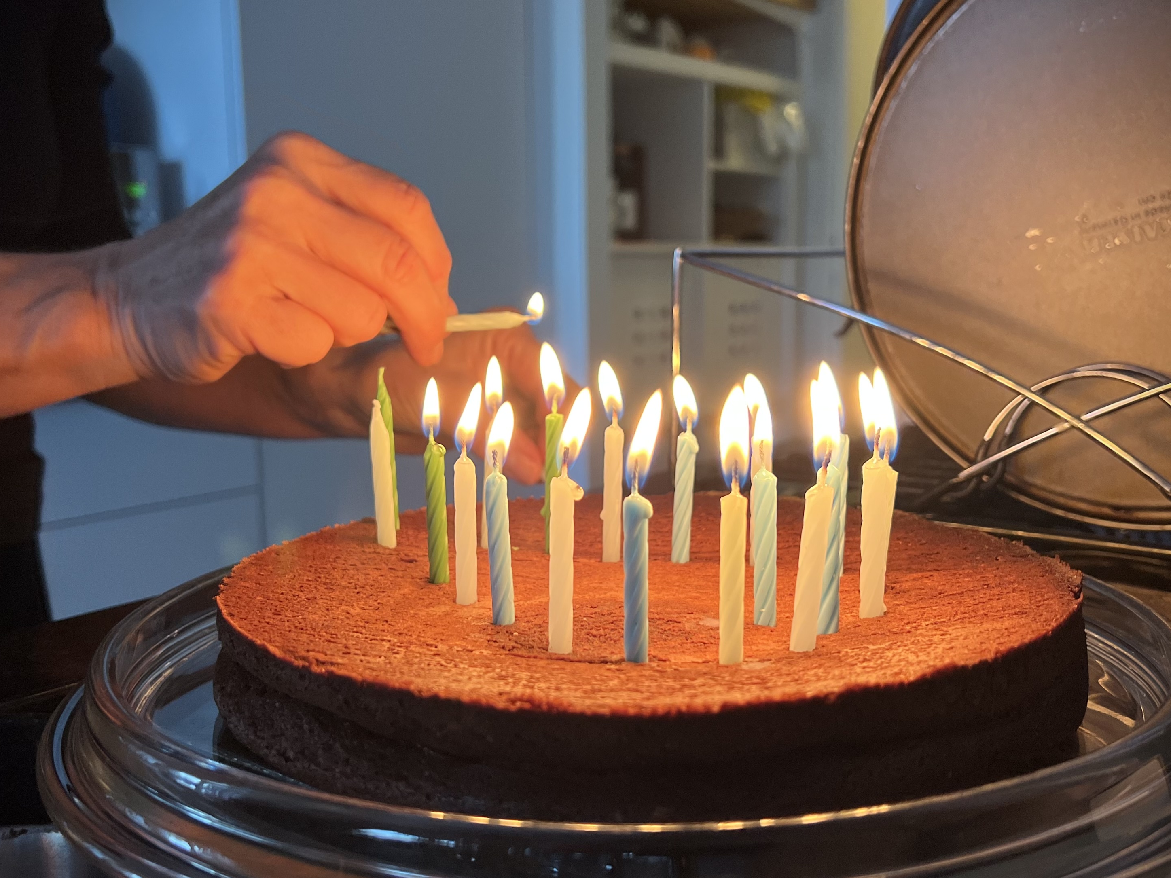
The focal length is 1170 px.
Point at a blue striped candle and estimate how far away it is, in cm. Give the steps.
Location: (638, 527)
Edges: (632, 660), (654, 390)
Size in pixels = sqrt((654 - 632)^2 + (660 - 390)^2) = 271 px
True size: about 7.8 cm
Distance = focal length * true size / size in pixels = 1170 * 7.8 / 271 = 33.7 cm
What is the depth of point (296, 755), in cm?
35.7
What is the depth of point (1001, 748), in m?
0.344
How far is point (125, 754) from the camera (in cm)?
31.9
